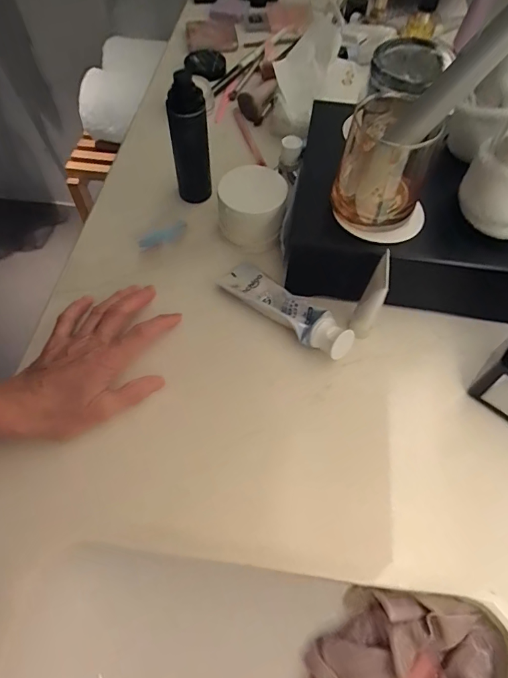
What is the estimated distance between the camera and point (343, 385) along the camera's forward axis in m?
0.40

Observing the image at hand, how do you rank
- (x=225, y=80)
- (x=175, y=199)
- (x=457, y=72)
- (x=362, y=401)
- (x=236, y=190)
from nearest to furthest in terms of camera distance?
(x=457, y=72) → (x=362, y=401) → (x=236, y=190) → (x=175, y=199) → (x=225, y=80)

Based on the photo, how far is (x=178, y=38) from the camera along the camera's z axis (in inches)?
27.96

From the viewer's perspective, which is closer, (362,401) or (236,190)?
(362,401)

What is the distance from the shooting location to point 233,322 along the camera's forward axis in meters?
0.42

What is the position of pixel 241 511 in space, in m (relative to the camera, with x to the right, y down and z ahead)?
(-0.010, 0.139, 0.352)

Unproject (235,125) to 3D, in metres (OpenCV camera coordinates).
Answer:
(-0.026, -0.295, 0.600)

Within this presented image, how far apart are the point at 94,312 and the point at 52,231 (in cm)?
132.3

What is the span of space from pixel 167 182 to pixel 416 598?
478mm

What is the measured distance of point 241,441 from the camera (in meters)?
0.38

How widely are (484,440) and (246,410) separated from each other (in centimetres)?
20.9

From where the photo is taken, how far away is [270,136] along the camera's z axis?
23.60 inches

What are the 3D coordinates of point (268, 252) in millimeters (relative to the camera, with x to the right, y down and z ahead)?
(16, -95, 477)

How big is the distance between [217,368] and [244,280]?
0.10 meters

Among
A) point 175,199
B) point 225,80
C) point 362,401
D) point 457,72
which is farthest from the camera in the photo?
point 225,80

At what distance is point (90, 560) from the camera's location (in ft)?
1.08

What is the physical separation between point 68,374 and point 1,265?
154.2 cm

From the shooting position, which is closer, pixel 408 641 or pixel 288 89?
pixel 408 641

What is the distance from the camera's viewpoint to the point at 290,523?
0.35 m

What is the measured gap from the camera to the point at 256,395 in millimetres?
396

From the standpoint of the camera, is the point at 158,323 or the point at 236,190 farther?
the point at 236,190

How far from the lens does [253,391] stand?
397 mm

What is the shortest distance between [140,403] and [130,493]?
0.07 m
